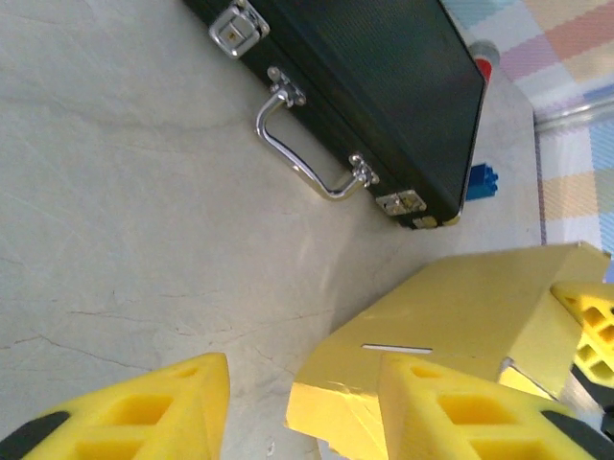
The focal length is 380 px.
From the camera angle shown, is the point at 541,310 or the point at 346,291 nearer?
the point at 541,310

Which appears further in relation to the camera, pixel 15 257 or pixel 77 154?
pixel 77 154

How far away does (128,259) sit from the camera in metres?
0.21

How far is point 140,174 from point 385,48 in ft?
0.68

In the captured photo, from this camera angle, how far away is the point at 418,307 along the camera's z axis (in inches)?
11.52

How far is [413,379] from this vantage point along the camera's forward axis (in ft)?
0.24

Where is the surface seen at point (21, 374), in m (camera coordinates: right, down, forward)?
(-0.131, 0.067, 0.174)

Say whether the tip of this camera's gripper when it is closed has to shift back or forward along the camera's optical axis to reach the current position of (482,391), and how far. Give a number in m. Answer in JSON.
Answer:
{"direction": "back", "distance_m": 0.022}

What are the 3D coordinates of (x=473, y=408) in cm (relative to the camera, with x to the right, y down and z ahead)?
(3.3, 3.4, 7.2)

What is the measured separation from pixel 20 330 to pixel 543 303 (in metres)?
0.29

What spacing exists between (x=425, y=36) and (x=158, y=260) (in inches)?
11.86

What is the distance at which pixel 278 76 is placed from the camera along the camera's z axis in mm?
263

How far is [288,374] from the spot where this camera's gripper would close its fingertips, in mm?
195

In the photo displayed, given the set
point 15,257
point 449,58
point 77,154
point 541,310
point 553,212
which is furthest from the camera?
point 553,212

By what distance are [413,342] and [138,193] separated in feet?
0.62

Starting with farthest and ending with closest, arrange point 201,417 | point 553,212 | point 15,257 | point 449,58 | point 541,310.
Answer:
point 553,212
point 449,58
point 541,310
point 15,257
point 201,417

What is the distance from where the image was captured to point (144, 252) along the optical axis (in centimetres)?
21.8

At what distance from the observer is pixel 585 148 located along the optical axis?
733mm

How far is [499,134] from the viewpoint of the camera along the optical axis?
610mm

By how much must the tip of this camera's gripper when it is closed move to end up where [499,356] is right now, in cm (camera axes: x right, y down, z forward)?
(10.0, 2.9, 9.8)

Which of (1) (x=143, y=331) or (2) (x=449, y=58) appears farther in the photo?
(2) (x=449, y=58)

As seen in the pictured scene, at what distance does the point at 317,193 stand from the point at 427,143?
0.338ft

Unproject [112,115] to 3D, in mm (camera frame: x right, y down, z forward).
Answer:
(-109, -67, 216)

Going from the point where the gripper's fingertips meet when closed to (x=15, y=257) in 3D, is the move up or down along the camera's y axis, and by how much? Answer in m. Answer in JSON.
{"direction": "up", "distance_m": 0.023}

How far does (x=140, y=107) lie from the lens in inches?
8.93

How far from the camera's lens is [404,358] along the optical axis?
8.7cm

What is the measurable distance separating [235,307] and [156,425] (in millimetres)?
195
